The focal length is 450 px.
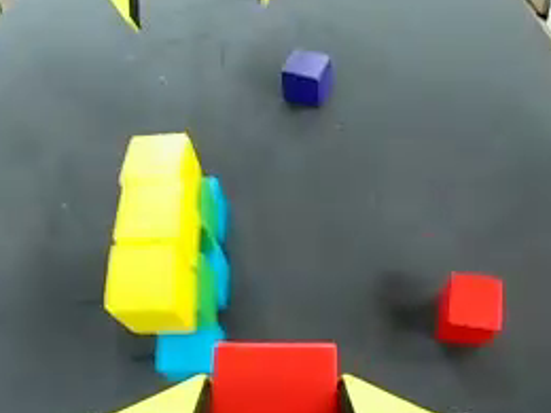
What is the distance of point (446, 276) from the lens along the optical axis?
262mm

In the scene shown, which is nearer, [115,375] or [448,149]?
[115,375]

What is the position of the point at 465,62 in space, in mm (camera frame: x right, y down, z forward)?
(174, -133, 369)

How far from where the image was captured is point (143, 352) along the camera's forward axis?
0.824 ft

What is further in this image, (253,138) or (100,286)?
(253,138)

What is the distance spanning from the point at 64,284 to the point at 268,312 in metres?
0.142

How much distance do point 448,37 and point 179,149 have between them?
311 mm

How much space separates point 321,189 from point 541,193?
0.166 metres

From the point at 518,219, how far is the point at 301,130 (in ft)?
0.568

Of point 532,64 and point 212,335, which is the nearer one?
point 212,335

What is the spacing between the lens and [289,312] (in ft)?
0.849

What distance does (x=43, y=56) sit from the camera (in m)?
0.438

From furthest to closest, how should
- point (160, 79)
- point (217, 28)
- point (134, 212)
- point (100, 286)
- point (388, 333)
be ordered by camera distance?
point (217, 28) > point (160, 79) > point (100, 286) > point (388, 333) > point (134, 212)

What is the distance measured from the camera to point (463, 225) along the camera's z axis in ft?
0.920

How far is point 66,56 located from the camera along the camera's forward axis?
430 mm

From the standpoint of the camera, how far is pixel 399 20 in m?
0.410

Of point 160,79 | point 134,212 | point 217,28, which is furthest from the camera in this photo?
point 217,28

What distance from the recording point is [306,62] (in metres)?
0.333

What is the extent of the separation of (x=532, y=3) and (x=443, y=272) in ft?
6.763

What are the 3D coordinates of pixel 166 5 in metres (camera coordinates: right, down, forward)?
(-0.124, -0.230, 0.462)

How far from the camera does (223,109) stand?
1.171ft

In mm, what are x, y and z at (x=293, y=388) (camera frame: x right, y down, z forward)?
(4, 44, 103)

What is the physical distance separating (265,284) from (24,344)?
170 millimetres
